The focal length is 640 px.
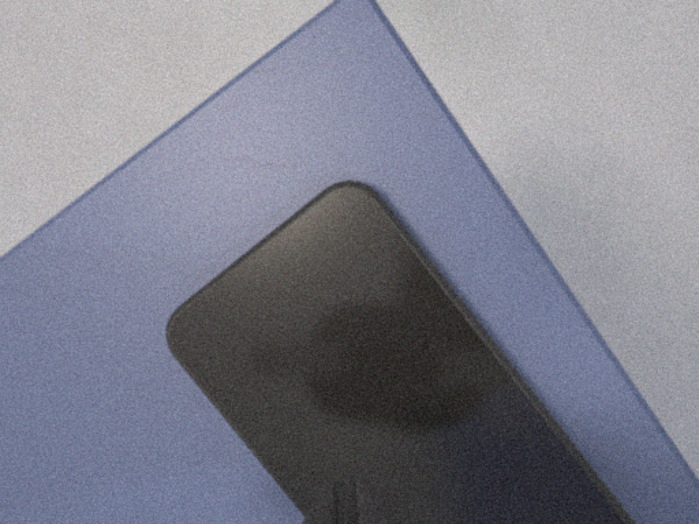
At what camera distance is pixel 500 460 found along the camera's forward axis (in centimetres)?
18.1

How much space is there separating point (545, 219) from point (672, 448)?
0.761 m

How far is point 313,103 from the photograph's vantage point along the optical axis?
18.0 centimetres

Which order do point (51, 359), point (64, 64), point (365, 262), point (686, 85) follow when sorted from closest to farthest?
point (365, 262), point (51, 359), point (686, 85), point (64, 64)

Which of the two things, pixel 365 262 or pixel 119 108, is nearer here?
pixel 365 262

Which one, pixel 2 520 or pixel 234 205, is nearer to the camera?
pixel 234 205

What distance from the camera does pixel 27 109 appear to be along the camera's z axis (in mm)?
966

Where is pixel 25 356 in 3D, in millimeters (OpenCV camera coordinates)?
(-102, 30, 200)

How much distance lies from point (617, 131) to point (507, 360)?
2.652 ft

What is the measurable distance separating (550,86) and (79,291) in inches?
32.30

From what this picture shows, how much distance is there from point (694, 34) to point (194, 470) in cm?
91.3

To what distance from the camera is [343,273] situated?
0.583 feet

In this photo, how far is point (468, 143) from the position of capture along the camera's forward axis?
178mm

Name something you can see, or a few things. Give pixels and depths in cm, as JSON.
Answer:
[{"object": "phone", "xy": [377, 377], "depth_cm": 18.1}]

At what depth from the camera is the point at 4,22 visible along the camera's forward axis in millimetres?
950

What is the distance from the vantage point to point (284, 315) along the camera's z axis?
0.181 meters

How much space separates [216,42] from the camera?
0.924 m

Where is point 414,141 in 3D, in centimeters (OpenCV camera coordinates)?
(1.8, -3.4, 17.9)
